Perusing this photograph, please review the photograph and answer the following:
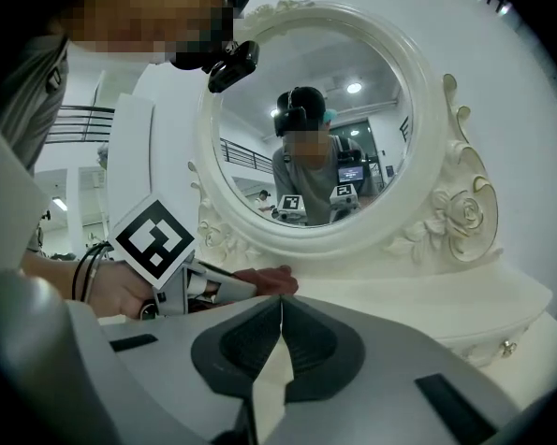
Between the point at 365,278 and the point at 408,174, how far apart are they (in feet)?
0.565

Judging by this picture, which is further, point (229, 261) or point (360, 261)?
point (229, 261)

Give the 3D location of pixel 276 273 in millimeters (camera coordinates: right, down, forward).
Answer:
(-3, 86, 230)

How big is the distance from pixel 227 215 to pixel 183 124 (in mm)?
431

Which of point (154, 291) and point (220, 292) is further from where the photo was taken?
point (220, 292)

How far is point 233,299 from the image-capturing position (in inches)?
6.39

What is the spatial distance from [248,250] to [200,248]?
179 millimetres

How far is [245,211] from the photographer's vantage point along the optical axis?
0.942 ft

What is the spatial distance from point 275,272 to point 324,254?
8.6 cm

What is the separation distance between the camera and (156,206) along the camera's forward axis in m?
0.108

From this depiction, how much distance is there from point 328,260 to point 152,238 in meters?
0.238

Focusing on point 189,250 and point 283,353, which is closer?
point 189,250

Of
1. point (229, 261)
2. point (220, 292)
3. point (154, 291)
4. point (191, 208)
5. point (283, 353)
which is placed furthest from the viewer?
point (191, 208)

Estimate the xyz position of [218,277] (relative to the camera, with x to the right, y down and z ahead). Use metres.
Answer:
(-0.068, 0.062, 0.147)

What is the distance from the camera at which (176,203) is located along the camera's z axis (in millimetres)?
501

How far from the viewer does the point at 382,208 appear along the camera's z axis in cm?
17.2

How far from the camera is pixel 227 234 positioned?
0.332 m

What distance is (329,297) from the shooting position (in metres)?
0.203

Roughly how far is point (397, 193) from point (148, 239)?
11.44 inches

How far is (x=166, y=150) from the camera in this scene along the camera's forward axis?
494mm

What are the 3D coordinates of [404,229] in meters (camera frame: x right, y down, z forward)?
(0.181, 0.009, 0.162)

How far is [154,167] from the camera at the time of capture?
22.76 inches

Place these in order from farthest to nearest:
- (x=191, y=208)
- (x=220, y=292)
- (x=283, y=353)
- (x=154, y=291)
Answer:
(x=191, y=208), (x=283, y=353), (x=220, y=292), (x=154, y=291)
